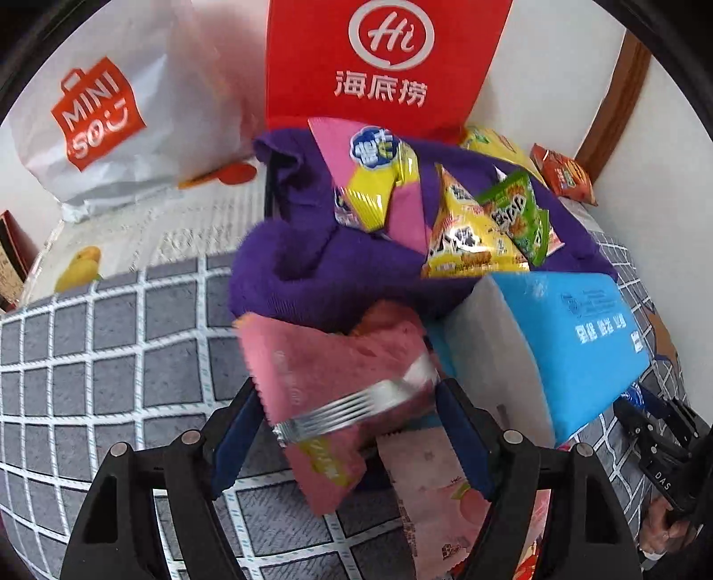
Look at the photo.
(1) From the camera, how far is the pink snack packet at pixel (330, 379)? Tell me briefly.
Solution: Roughly 9.0 cm from the viewpoint.
(2) When you look at this photo, can you tell me which of the two, point (370, 161) or point (505, 492), is positioned farther away from the camera that took it? Tell me briefly.
Solution: Point (370, 161) is the more distant one.
(3) How far does the camera sit from point (338, 280)? Tell me briefly.
Solution: Roughly 12.0 cm from the viewpoint.
(4) Find the depth of point (454, 162). Tell me briefly.
Solution: Somewhere near 27.2 cm.
(5) What's the camera's distance to point (485, 154)? Tell me briefly.
Solution: I'd estimate 28.7 cm.
(6) is point (189, 260) closer than 9.2 cm to the camera
Reply YES or NO.
Solution: NO
